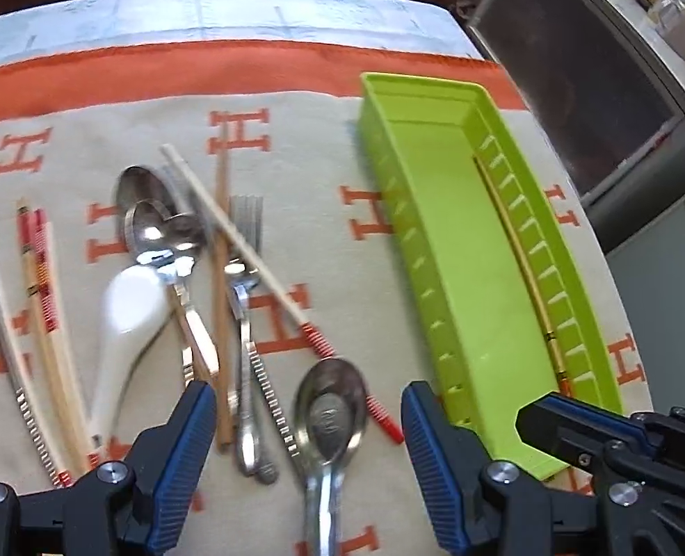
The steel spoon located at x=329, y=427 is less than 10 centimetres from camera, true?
nope

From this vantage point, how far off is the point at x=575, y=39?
roughly 61.2 centimetres

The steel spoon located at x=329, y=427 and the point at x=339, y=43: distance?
roughly 34.5 centimetres

